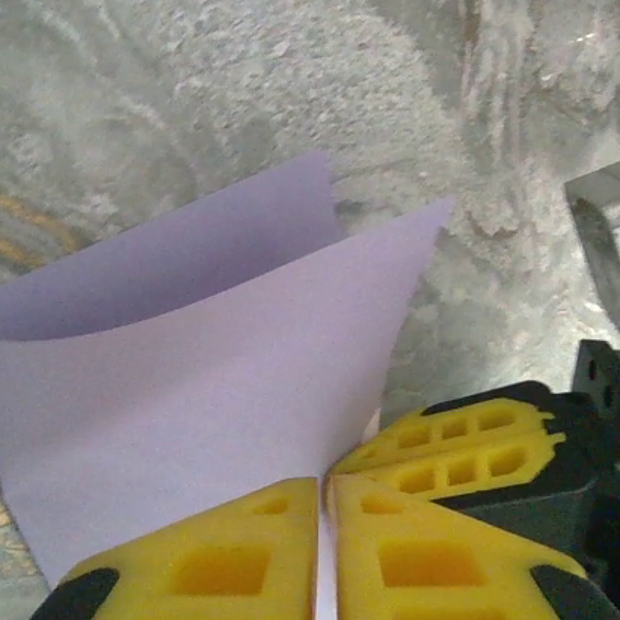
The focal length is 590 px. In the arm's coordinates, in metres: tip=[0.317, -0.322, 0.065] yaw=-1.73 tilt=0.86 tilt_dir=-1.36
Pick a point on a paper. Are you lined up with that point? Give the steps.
Paper: pixel (193, 361)
Spot straight below the gripper: (160, 429)
Error right in the image ~ 0.008 m
Error up in the image ~ 0.013 m
Image right, in the arm's axes = (cos(yaw), sin(yaw)) = (cos(-1.73), sin(-1.73)) = (-0.159, -0.987)
Image up, in the arm's axes = (-sin(yaw), cos(yaw)) = (0.987, -0.159)
Move = error right * image right + error up * image up = 0.008 * (-0.159, -0.987) + 0.013 * (0.987, -0.159) = (0.012, -0.010) m
Goal = tip + move = (0.317, -0.322) + (0.012, -0.010) = (0.329, -0.332) m
Distance to move = sqrt(0.012**2 + (-0.010)**2) = 0.016 m
Lined up (within 0.02 m)? 0.016 < 0.02, so yes
